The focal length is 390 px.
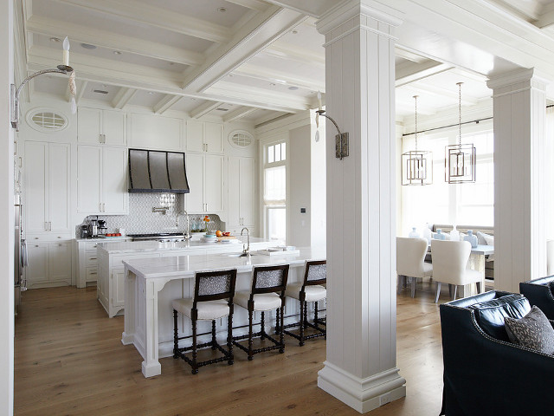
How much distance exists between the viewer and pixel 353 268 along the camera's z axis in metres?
2.69

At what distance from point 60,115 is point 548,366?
7.53 m

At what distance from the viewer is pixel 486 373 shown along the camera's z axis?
221cm

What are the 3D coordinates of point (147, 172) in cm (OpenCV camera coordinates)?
(-252, -70, 765)

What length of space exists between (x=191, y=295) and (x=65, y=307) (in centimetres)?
273

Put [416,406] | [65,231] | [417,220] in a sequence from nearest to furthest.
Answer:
1. [416,406]
2. [65,231]
3. [417,220]

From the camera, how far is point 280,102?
695 centimetres

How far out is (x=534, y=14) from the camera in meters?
3.77

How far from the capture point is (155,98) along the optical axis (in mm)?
7051

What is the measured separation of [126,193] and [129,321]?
4.11 m

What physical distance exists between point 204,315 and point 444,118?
646 cm

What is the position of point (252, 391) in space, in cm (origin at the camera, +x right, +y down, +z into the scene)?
(-18, 136, 292)

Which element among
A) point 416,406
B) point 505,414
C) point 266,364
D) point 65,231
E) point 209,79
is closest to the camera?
point 505,414

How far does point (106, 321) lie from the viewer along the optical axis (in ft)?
15.4

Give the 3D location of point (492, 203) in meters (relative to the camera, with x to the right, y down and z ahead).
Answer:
(3.87, -0.09, 7.08)

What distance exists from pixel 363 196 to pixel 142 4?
117 inches

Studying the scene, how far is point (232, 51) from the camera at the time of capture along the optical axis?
448cm

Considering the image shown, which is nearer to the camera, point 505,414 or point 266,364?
point 505,414

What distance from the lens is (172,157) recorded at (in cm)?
801

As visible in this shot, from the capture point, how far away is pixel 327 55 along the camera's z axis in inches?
116

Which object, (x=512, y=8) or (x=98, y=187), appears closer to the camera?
(x=512, y=8)

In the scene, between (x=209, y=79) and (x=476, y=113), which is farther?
(x=476, y=113)

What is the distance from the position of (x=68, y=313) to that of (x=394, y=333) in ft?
13.9
